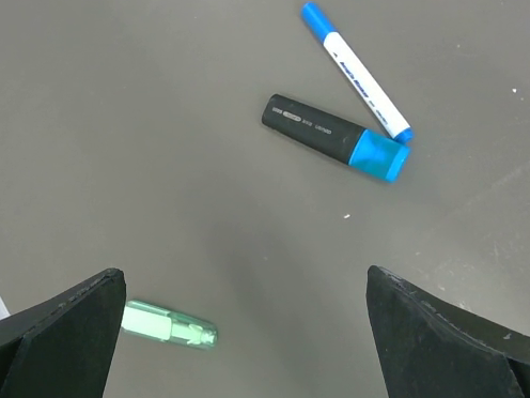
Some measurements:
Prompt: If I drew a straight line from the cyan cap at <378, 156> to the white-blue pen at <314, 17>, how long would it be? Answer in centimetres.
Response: Approx. 11.2 cm

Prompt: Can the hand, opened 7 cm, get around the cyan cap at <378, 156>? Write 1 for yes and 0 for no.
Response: 1

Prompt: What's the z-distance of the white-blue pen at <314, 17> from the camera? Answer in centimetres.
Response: Approx. 29.7 cm

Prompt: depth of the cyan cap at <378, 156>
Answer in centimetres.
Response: Approx. 27.4 cm

